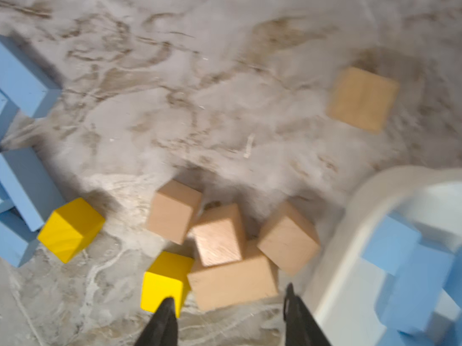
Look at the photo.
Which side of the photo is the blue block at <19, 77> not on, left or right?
Right
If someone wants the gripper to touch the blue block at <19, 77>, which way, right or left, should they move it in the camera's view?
Left
